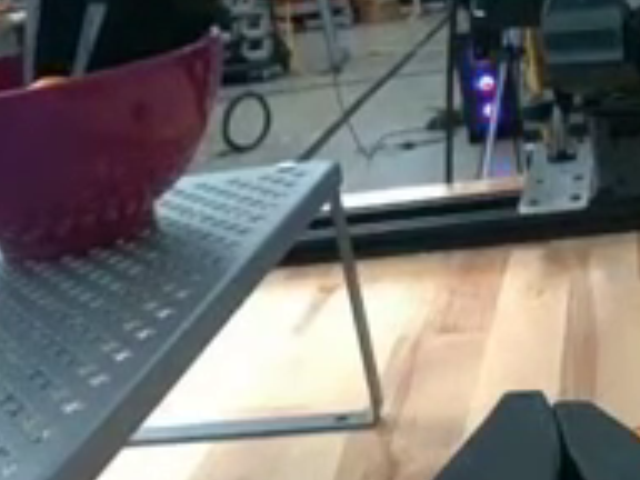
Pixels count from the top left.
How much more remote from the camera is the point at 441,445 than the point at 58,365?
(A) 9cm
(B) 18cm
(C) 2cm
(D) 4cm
(B)
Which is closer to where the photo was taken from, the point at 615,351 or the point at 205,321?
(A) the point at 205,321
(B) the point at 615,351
(A)
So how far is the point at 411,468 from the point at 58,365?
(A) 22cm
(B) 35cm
(A)
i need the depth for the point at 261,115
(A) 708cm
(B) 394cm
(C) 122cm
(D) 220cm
(B)
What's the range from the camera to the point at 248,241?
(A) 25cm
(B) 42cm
(B)
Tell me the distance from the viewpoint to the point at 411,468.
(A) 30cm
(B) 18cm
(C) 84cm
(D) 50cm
(D)
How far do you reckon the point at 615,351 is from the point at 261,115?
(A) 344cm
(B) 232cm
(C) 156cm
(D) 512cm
(A)
